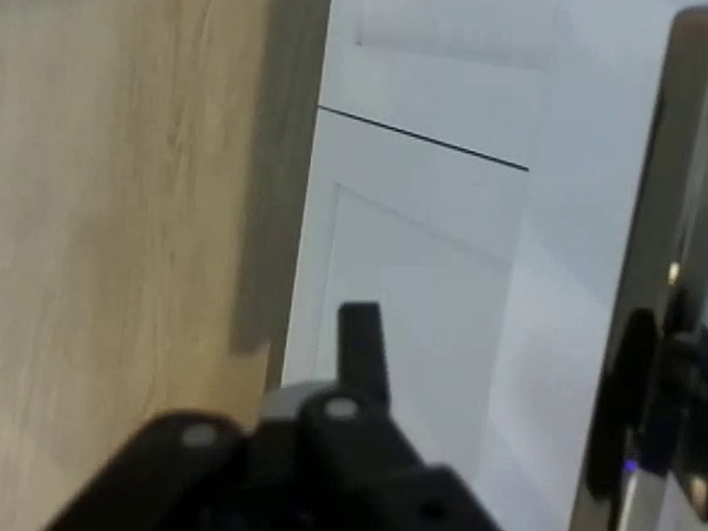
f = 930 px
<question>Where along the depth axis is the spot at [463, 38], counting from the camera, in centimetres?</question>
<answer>60.0 cm</answer>
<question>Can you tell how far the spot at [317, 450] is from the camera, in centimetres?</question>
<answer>11.6 cm</answer>
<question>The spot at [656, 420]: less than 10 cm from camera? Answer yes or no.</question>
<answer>no</answer>
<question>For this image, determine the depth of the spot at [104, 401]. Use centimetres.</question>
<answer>90.6 cm</answer>
